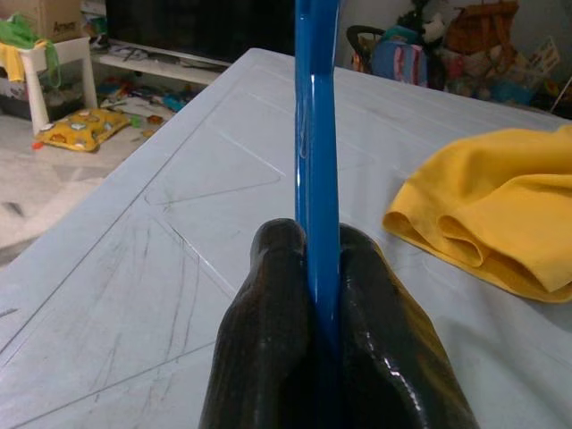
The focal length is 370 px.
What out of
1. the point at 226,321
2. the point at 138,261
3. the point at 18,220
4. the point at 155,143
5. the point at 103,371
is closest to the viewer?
the point at 226,321

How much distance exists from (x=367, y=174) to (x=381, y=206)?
0.056m

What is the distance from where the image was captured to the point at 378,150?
0.391 m

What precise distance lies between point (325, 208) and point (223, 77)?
0.491 m

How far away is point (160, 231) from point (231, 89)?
310 mm

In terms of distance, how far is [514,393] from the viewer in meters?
0.165

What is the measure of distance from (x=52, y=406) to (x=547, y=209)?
0.268m

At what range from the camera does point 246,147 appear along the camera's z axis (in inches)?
13.17

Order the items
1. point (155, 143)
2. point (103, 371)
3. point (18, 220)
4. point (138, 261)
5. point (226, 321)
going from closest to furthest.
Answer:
point (226, 321), point (103, 371), point (138, 261), point (155, 143), point (18, 220)

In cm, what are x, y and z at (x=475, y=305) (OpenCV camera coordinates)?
(10.7, 5.4, 21.0)

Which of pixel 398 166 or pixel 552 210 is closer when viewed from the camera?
pixel 552 210

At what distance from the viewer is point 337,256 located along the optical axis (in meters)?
0.070

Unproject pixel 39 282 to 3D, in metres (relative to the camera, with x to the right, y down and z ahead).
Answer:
(-0.117, 0.033, 0.169)

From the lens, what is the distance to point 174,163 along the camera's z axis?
287 millimetres

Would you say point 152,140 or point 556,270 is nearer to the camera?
point 556,270

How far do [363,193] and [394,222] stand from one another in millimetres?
54

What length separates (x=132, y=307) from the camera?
0.167m

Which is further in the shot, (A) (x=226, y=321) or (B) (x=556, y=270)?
(B) (x=556, y=270)

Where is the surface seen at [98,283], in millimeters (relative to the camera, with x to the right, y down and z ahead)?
(-92, 35, 175)

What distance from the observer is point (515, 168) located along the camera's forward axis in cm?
25.9

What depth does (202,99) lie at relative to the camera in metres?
0.422

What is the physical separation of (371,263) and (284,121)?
35.9 cm

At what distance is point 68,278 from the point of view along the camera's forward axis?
174mm
